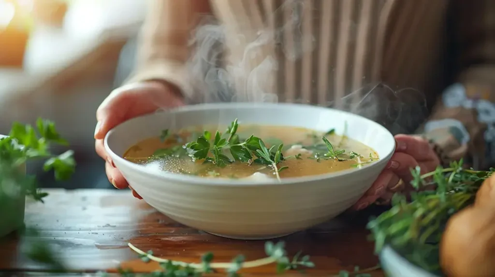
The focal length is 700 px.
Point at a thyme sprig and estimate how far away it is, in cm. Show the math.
Position in the image: (231, 267)
Edges: (127, 272), (310, 260)
Size in pixels = √((310 - 127)² + (272 - 260)²) = 183 px
True size ≈ 12.7 cm
Distance = focal length × true size / size in pixels = 700 × 12.7 / 183 = 48.6 cm
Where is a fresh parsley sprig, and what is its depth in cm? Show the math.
Position in the image: (235, 150)
Edges: (186, 144), (283, 156)
Size in pixels = √((283 - 186)² + (156 - 144)²) = 98 px
True size ≈ 7.7 cm
Distance = focal length × true size / size in pixels = 700 × 7.7 / 98 = 55.0 cm
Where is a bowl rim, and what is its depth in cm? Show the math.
Position in the image: (246, 182)
Edges: (105, 150), (394, 148)
Size in pixels = √((394 - 105)² + (150 - 148)²) = 289 px
True size ≈ 19.7 cm
Distance = focal length × true size / size in pixels = 700 × 19.7 / 289 = 47.7 cm
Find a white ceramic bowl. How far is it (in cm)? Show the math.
Position in the image: (241, 194)
Edges: (116, 166), (377, 172)
Size in pixels = √((377 - 116)² + (172 - 166)²) = 261 px
True size ≈ 18.5 cm
Distance = focal length × true size / size in pixels = 700 × 18.5 / 261 = 49.6 cm
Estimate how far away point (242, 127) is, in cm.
66.5
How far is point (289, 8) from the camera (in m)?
0.77
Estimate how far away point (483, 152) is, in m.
0.70
